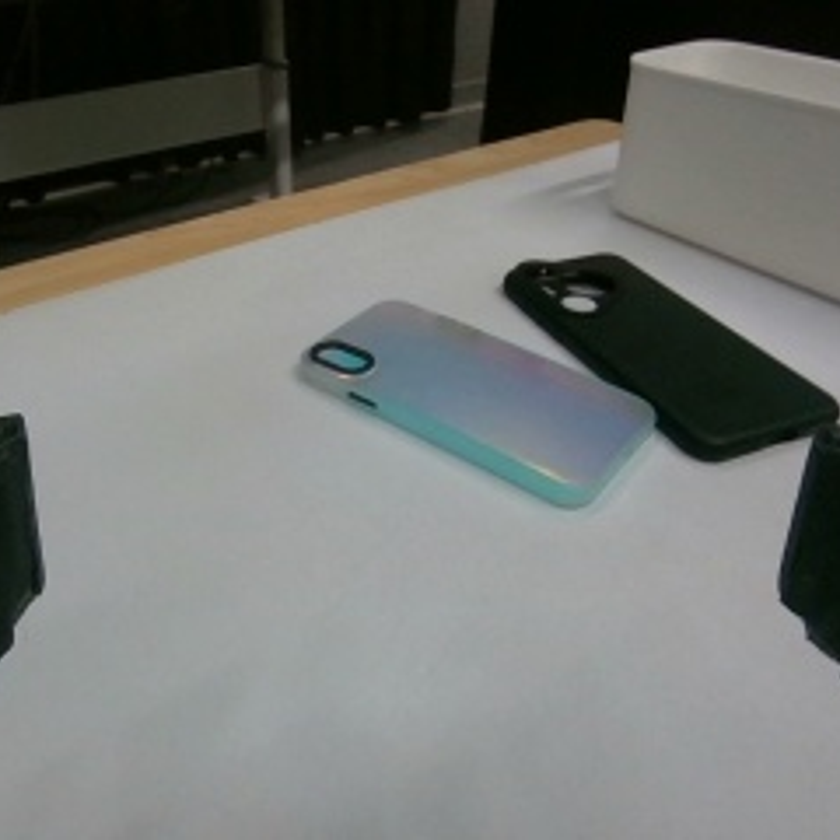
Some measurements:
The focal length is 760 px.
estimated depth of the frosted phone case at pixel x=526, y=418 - 31.2 cm
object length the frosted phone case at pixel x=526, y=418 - 14.0 cm
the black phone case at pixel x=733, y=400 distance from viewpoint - 32.1 cm
